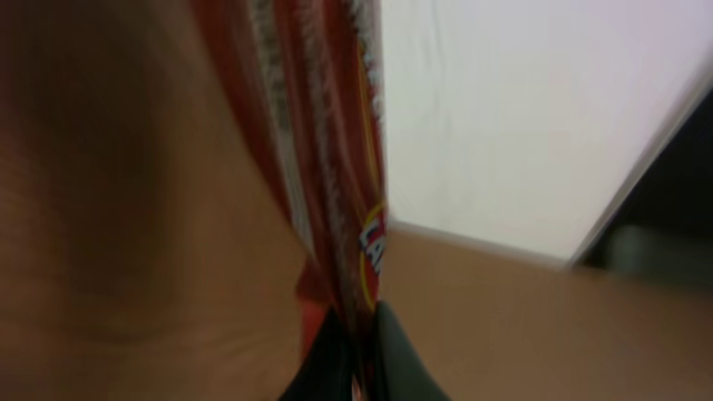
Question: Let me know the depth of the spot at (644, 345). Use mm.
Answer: Around 559 millimeters

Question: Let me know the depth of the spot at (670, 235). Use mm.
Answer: Around 498 millimeters

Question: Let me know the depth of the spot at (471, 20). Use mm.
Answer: Around 280 millimeters

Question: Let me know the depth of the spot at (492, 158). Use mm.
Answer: Around 432 millimeters

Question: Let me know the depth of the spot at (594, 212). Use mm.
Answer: Around 468 millimeters

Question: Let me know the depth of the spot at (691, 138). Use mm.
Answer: Around 327 millimeters

